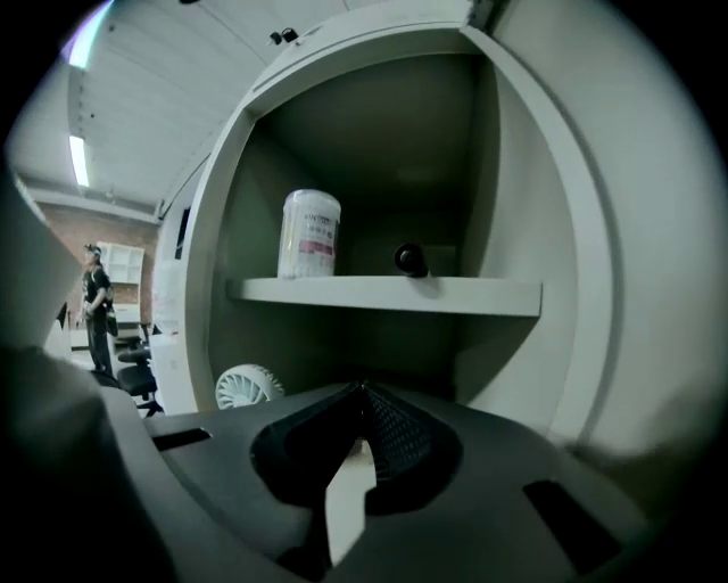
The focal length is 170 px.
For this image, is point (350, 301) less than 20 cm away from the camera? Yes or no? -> yes
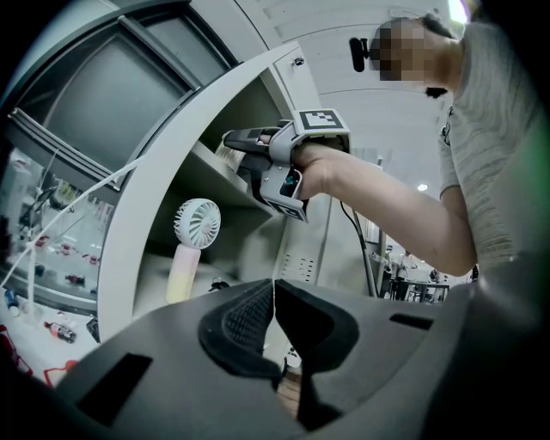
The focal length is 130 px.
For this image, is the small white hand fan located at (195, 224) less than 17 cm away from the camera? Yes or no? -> yes
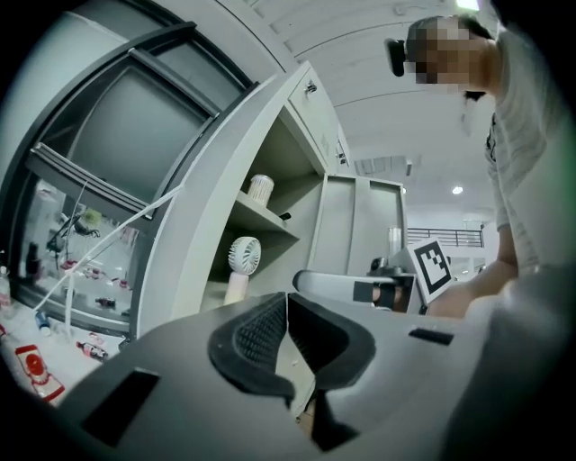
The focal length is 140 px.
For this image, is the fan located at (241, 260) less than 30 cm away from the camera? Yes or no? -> yes
